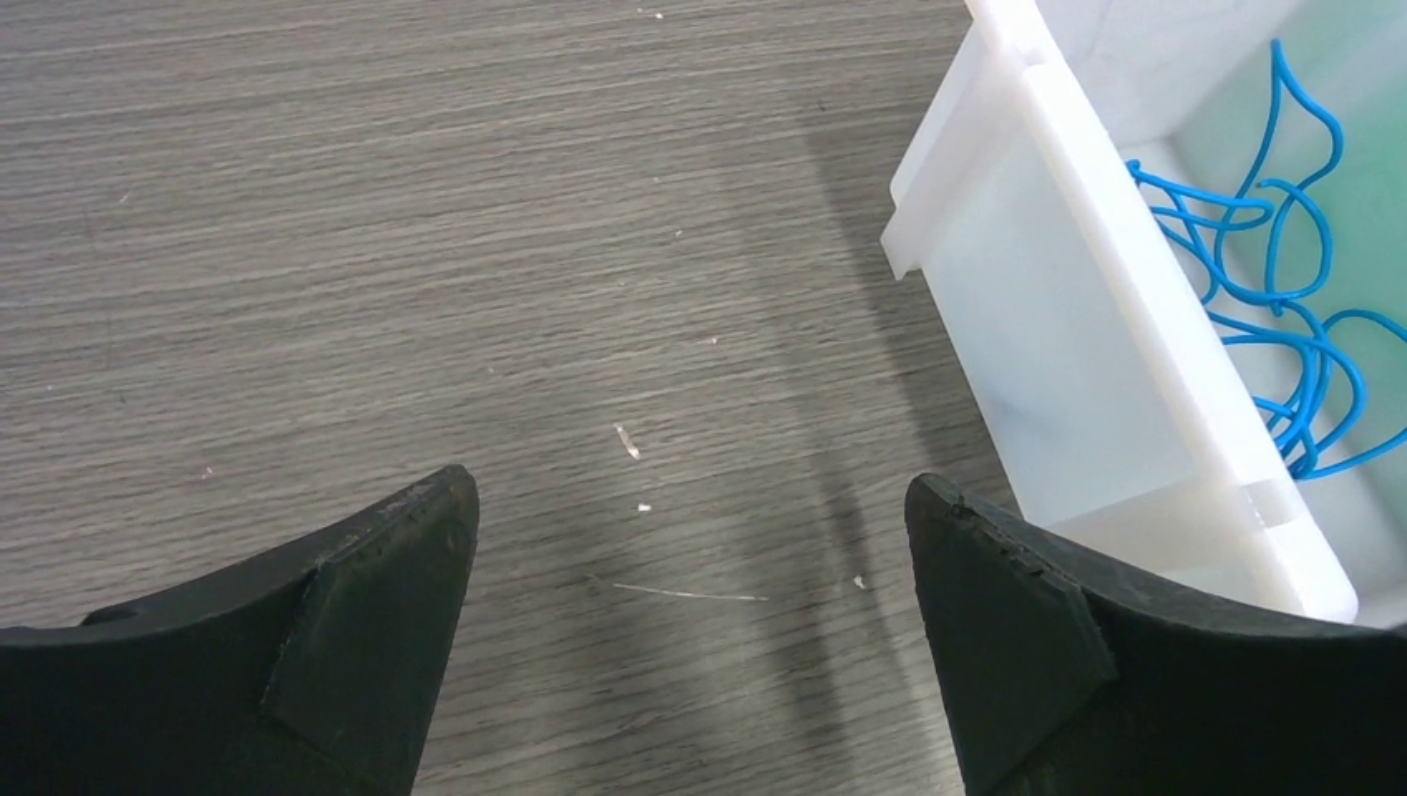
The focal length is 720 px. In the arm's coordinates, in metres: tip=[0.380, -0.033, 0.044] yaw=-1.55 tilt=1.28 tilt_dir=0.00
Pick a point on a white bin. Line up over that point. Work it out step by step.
White bin: at (1105, 82)
Going straight down, the gripper lands at: (685, 521)
Gap right in the picture ≈ 0.108 m
Gap up in the picture ≈ 0.110 m
Picture right, in the arm's axes = (cos(yaw), sin(yaw)) = (cos(-1.55), sin(-1.55)) = (0.021, -1.000)
Picture up, in the arm's axes = (-sin(yaw), cos(yaw)) = (1.000, 0.021)
Move = gap right × picture right + gap up × picture up = 0.108 × (0.021, -1.000) + 0.110 × (1.000, 0.021) = (0.112, -0.106) m
Goal = tip + move = (0.380, -0.033) + (0.112, -0.106) = (0.492, -0.139) m
Distance to move = √(0.112² + (-0.106)²) = 0.154 m
Lined up already (within 0.02 m)? 0.154 ≥ 0.02, so no
